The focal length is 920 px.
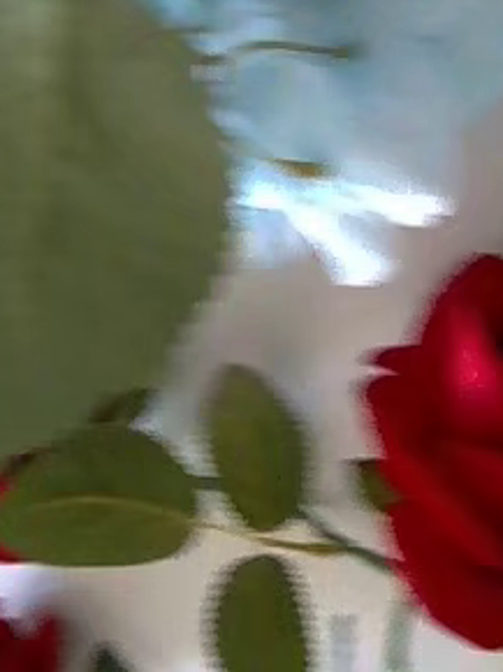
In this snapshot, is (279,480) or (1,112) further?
(279,480)

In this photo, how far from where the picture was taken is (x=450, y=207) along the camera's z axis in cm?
24.0

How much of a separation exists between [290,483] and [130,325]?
0.103 m

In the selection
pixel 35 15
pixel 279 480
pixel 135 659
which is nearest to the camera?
pixel 35 15

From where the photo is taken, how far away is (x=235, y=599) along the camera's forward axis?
277mm

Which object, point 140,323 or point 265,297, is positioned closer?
point 140,323

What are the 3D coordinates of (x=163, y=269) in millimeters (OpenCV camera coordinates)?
(-18, -14, 192)

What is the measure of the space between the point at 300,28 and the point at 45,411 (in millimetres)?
97

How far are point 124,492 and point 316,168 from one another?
133 millimetres

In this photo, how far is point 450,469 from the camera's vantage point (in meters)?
0.191

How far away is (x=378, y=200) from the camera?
18.1 cm

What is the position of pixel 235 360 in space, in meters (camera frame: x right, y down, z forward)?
(-0.005, 0.007, 0.297)

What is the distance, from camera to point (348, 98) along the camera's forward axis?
0.182m

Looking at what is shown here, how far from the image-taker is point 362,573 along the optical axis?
1.022 feet

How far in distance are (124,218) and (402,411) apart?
7.2 cm

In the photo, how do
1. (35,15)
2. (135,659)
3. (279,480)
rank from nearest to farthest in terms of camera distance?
(35,15) < (279,480) < (135,659)

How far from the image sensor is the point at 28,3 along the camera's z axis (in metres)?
0.173

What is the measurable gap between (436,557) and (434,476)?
20 millimetres

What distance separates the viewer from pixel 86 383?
199 millimetres

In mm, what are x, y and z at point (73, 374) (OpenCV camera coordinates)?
(-38, 8, 199)

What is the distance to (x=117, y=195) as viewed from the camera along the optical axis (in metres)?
0.187

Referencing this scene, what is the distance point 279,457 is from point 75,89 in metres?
0.137
